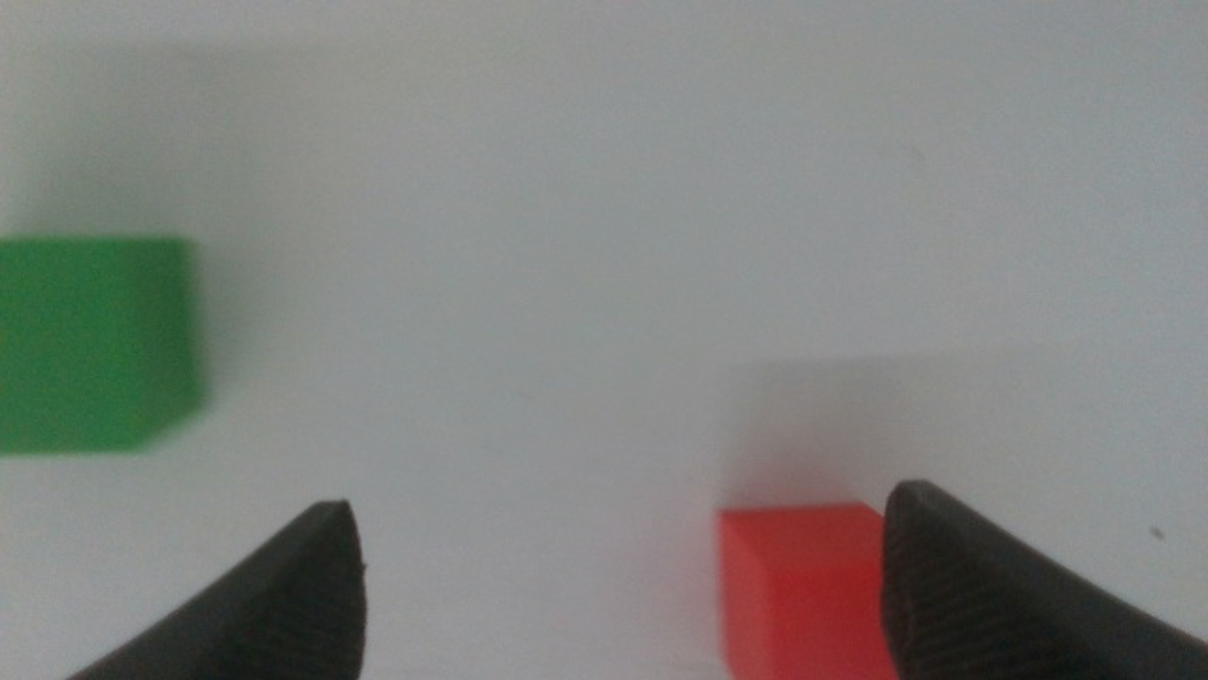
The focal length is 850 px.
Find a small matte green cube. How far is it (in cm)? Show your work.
Pixel: (99, 348)
Edges: (100, 238), (100, 450)
Size in the image = 450 - 238 = 212 px
Real size ≈ 5.0 cm
Distance = focal length * real size / size in the image = 850 * 5.0 / 212 = 20.0 cm
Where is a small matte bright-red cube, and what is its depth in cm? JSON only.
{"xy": [799, 550], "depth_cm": 23.8}
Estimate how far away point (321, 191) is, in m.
0.254
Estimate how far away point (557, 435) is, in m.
0.270
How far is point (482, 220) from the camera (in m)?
0.260
